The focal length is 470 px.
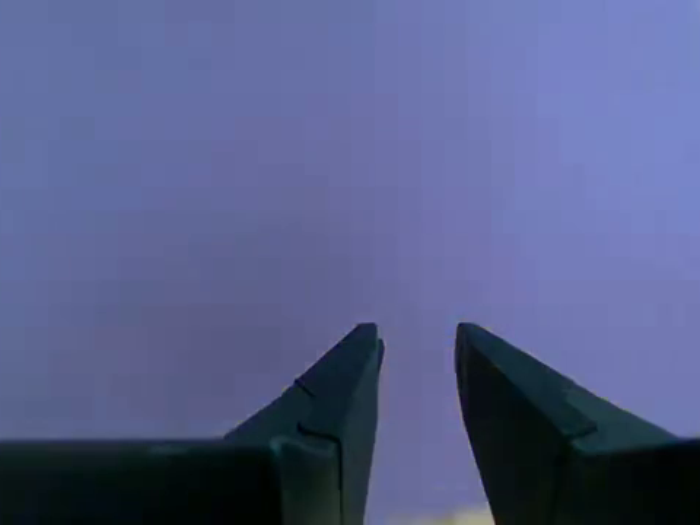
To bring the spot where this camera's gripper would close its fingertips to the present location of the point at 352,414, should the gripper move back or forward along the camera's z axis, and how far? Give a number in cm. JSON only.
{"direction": "back", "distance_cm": 4.3}

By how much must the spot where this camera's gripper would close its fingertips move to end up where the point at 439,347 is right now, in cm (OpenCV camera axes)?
(1.1, 0.6, 3.5)

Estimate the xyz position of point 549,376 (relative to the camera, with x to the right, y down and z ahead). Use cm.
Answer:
(3.3, 1.9, 7.5)

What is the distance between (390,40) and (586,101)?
0.244 ft

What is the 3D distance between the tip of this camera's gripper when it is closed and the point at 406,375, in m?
0.035

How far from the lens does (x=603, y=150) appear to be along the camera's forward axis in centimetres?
16.2

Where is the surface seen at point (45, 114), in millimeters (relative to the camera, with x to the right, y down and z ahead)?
(-73, -36, 117)

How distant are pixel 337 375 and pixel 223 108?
0.085 m

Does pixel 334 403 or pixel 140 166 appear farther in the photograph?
pixel 140 166

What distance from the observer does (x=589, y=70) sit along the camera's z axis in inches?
6.38

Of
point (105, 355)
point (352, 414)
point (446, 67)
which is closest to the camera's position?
point (352, 414)

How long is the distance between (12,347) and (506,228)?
0.454 feet

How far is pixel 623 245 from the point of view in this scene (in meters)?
0.164

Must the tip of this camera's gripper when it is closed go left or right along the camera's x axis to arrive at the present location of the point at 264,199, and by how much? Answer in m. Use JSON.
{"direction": "left", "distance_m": 0.040}

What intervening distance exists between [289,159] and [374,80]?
0.117 ft

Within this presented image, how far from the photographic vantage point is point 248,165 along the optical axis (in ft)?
0.426

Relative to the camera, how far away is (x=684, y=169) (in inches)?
6.82

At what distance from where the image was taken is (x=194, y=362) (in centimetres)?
12.2

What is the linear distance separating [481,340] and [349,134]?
7.4cm

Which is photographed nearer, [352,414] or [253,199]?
[352,414]

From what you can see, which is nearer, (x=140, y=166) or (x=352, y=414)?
(x=352, y=414)

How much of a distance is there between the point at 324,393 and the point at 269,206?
0.072 metres

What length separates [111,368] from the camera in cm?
11.7

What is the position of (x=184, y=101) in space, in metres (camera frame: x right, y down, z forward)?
(-0.043, -0.042, 0.126)

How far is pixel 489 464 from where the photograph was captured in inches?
3.27

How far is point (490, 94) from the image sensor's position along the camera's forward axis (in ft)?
0.495

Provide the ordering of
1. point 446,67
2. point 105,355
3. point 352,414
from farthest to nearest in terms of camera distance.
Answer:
point 446,67, point 105,355, point 352,414
